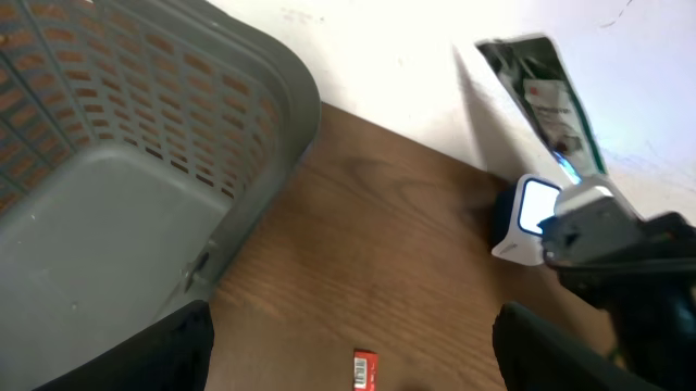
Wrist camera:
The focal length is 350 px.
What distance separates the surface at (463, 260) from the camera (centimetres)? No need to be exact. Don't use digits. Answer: Fifty-five centimetres
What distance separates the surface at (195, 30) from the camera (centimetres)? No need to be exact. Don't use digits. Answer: Twenty-seven centimetres
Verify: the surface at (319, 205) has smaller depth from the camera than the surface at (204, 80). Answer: No
